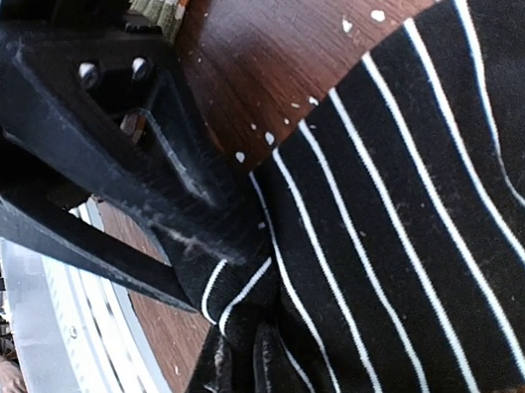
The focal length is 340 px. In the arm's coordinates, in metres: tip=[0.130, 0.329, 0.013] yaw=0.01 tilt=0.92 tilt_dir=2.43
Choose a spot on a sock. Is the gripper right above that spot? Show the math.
Sock: at (413, 200)
Where the gripper would land: (250, 336)
Gap right in the image ~ 0.049 m
Gap up in the image ~ 0.041 m
Image right, in the arm's axes = (cos(yaw), sin(yaw)) = (cos(0.01), sin(0.01)) = (1.000, 0.010)
Image up, in the arm's axes = (-sin(yaw), cos(yaw)) = (-0.010, 1.000)
Move = gap right * image right + gap up * image up = 0.049 * (1.000, 0.010) + 0.041 * (-0.010, 1.000) = (0.049, 0.041) m
New position = tip + move = (0.130, 0.329) + (0.049, 0.041) = (0.179, 0.370) m
Distance to move = sqrt(0.049**2 + 0.041**2) = 0.064 m
Lined up (within 0.02 m)? 0.064 >= 0.02, so no
